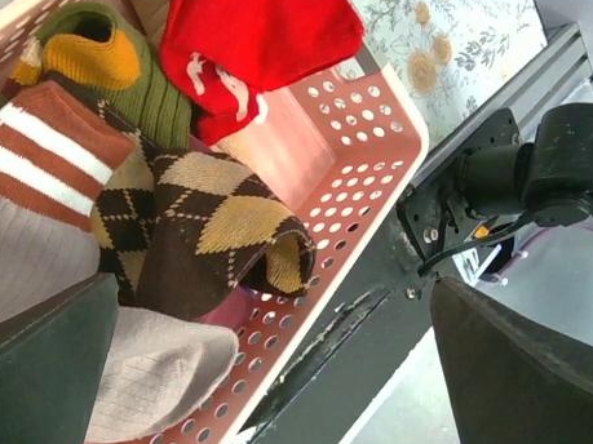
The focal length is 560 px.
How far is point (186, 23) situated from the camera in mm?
265

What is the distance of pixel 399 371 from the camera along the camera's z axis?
0.467 m

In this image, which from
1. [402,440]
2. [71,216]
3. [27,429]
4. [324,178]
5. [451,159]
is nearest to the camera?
[27,429]

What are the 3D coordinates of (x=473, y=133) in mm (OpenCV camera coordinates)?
(172, -86, 543)

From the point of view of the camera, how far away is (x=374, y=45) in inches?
13.63

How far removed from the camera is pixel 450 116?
530 millimetres

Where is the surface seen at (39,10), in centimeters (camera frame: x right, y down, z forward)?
(-11.4, -9.3, 24.0)

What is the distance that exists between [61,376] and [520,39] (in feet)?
2.064

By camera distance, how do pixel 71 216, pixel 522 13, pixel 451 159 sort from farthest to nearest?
1. pixel 522 13
2. pixel 451 159
3. pixel 71 216

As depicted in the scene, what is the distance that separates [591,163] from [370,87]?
0.176m

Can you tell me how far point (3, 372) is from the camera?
0.087 metres

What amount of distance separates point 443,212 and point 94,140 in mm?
330

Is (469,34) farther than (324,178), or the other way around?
(469,34)

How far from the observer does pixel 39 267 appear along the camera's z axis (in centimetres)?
25.4

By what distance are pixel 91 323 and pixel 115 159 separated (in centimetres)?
16.3

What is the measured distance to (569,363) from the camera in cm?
8.8

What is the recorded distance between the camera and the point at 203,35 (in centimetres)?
27.9

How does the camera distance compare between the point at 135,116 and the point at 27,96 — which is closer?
the point at 27,96

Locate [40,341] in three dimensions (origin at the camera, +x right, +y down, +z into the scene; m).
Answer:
(-0.047, 0.022, 0.102)

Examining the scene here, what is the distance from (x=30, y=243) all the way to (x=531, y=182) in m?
0.353

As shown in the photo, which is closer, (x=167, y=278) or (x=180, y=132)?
(x=167, y=278)

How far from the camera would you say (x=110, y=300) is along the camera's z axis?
0.144m

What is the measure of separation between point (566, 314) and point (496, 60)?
30.2 centimetres
